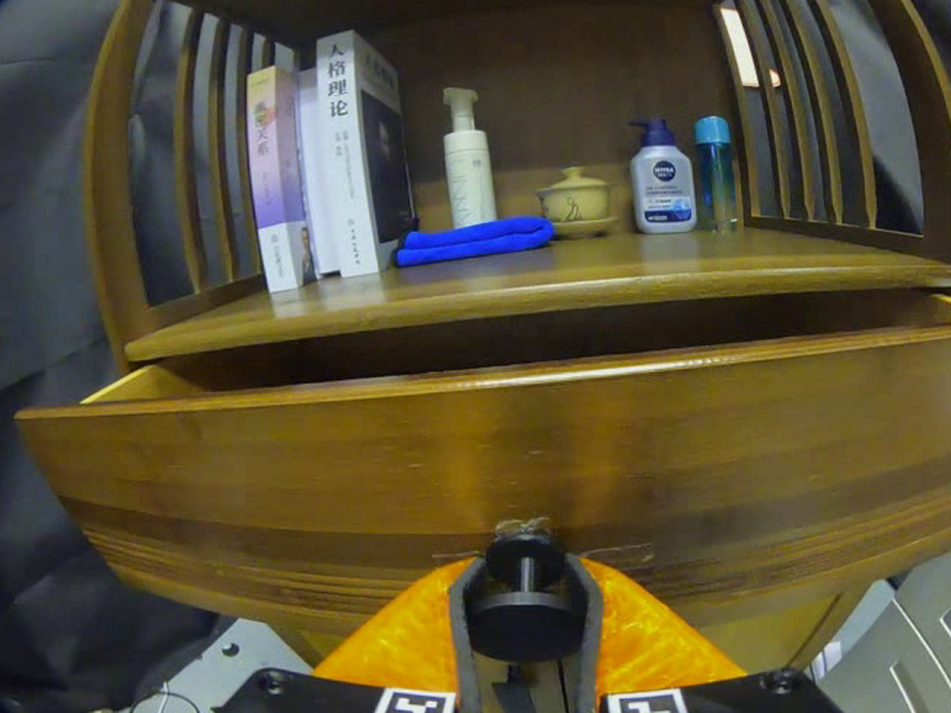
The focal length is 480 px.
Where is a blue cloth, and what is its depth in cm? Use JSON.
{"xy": [521, 232], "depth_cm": 37.9}
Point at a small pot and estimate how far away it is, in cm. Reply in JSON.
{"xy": [573, 200], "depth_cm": 42.2}
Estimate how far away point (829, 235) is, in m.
0.34
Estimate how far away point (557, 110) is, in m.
0.47
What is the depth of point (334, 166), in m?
0.33
